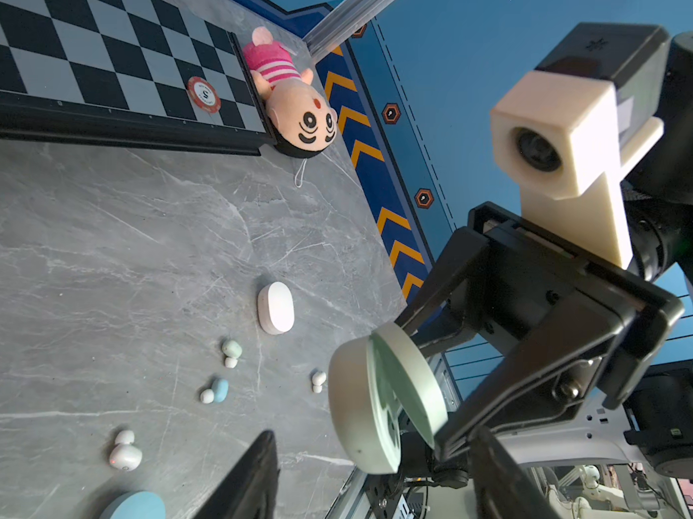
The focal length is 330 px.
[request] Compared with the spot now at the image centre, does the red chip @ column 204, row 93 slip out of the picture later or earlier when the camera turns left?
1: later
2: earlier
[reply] 1: later
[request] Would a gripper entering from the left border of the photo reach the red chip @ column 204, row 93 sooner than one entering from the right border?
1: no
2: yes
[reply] 2: yes
